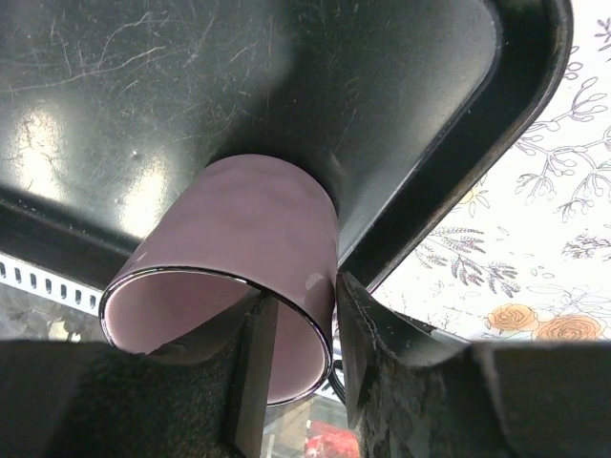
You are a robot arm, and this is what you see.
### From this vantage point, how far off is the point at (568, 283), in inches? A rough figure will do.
roughly 8 inches

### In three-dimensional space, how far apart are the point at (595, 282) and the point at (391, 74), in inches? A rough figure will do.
roughly 7 inches

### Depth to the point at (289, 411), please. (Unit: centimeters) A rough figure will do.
roughly 36 centimeters

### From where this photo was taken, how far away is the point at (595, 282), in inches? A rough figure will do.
roughly 8 inches

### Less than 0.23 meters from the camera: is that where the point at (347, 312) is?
yes

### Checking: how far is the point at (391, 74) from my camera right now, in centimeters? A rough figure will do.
roughly 15 centimeters

